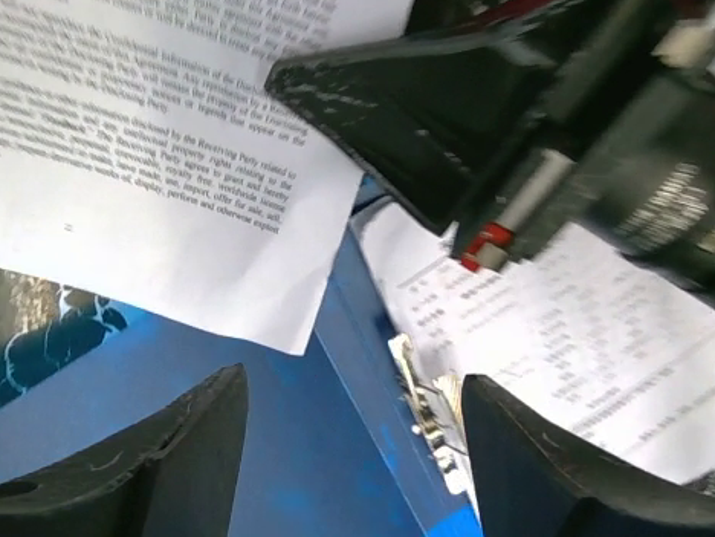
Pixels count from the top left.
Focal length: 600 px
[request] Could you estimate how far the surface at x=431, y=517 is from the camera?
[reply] Estimated at 37 cm.
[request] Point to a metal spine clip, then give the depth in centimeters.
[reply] x=433, y=410, 33 cm
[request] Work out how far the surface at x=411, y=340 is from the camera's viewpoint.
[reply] Close to 31 cm.
